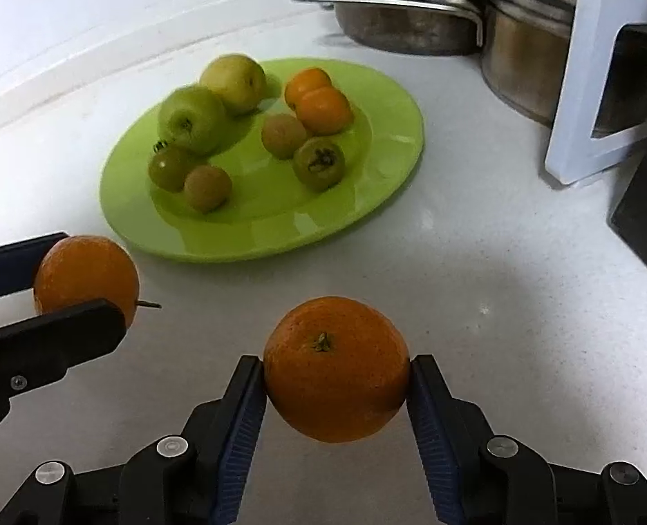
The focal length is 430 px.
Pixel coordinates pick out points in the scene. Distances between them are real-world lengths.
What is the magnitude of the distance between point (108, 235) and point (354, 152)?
0.17m

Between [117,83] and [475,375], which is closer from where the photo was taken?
[475,375]

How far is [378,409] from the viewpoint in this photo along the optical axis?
105mm

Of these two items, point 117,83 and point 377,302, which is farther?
point 117,83

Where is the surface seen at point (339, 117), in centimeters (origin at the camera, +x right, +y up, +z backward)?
(1.0, 9.5, -26.6)

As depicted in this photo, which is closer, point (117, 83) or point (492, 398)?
point (492, 398)

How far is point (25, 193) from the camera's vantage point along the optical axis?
0.31 meters

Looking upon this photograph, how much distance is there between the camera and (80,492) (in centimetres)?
6.6

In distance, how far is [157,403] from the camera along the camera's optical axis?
179 mm

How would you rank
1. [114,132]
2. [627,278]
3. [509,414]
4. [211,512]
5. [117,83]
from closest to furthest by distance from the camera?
[211,512]
[509,414]
[627,278]
[114,132]
[117,83]

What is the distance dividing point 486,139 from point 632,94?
0.12m

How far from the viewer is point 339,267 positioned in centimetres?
21.6

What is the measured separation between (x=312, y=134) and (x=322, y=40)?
200 millimetres

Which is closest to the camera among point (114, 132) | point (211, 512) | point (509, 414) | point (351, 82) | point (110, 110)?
point (211, 512)

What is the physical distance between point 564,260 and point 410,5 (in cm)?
23.1

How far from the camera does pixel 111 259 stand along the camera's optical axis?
12.5 cm

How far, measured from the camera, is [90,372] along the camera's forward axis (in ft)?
0.63

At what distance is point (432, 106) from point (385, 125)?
6.3cm

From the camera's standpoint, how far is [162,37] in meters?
0.44

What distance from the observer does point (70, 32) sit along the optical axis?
15.59 inches

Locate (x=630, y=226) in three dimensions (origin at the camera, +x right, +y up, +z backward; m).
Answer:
(0.170, 0.019, -0.192)

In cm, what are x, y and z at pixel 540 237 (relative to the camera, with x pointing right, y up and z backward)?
(11.9, 1.3, -21.2)

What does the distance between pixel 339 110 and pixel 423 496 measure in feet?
0.74
